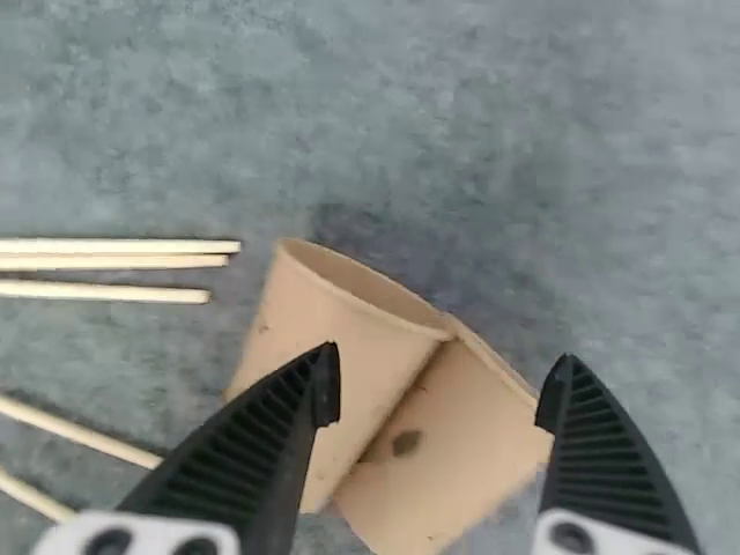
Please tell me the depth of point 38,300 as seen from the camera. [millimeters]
210 millimetres.

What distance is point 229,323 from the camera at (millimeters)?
230 millimetres.

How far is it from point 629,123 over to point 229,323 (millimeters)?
222 millimetres.

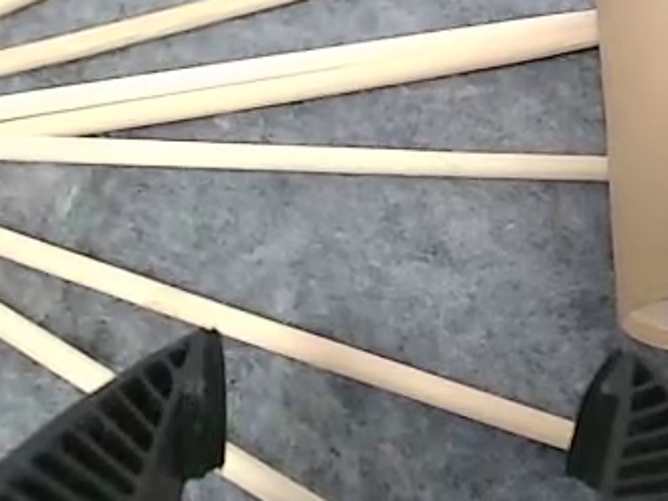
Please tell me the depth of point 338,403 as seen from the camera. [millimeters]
174 millimetres.

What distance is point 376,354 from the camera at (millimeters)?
179 millimetres.

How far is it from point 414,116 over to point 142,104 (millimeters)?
59 millimetres.

